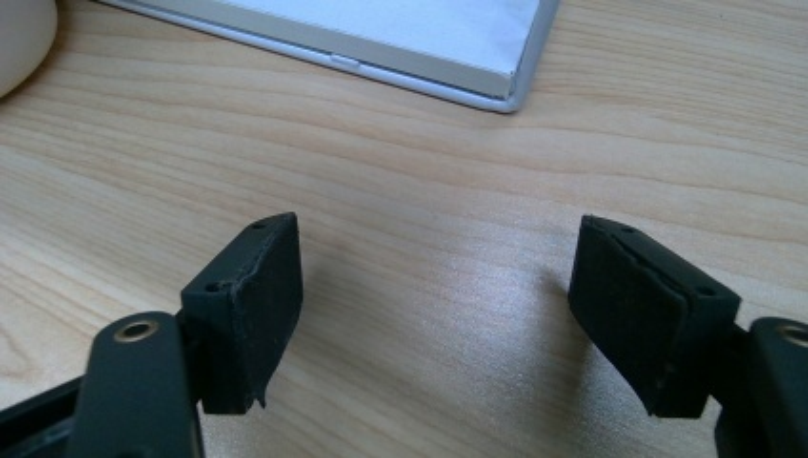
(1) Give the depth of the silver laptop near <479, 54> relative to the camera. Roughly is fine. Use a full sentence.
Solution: In camera coordinates, the silver laptop near <479, 54> has a depth of 0.12 metres.
